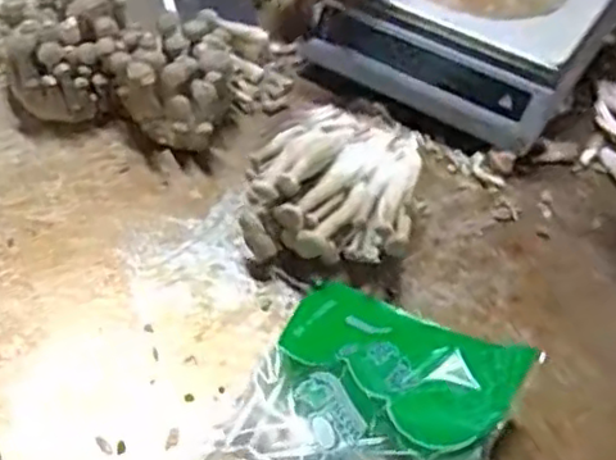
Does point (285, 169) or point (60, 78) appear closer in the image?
point (285, 169)

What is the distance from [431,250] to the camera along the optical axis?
0.747m

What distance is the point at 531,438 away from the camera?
610 millimetres

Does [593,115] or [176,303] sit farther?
[593,115]

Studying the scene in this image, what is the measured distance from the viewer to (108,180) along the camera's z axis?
760 millimetres

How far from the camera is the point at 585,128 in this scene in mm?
852

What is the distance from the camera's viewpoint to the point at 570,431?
0.625 metres

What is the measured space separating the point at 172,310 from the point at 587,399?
13.49 inches

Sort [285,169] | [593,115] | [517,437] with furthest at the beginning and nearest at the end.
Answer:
[593,115], [285,169], [517,437]

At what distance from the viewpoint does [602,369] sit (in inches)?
26.72

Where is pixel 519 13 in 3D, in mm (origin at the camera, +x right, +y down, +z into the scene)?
(202, -211, 810)

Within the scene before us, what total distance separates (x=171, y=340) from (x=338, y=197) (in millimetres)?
192

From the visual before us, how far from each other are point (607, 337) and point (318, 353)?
26.0 cm

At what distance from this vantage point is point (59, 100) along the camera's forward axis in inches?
30.46

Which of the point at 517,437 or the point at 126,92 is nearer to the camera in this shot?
the point at 517,437

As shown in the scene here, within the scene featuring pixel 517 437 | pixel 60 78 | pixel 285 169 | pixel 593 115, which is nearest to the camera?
pixel 517 437

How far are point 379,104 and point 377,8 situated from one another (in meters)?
0.108

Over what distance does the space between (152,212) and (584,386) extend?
0.403m

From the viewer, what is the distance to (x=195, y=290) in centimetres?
68.6

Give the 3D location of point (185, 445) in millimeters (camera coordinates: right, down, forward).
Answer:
(-95, 167, 589)

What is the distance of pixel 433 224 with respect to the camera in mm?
766

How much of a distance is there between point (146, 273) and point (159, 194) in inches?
3.82

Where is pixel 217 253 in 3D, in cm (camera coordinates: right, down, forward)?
(-8.4, 2.1, 71.3)
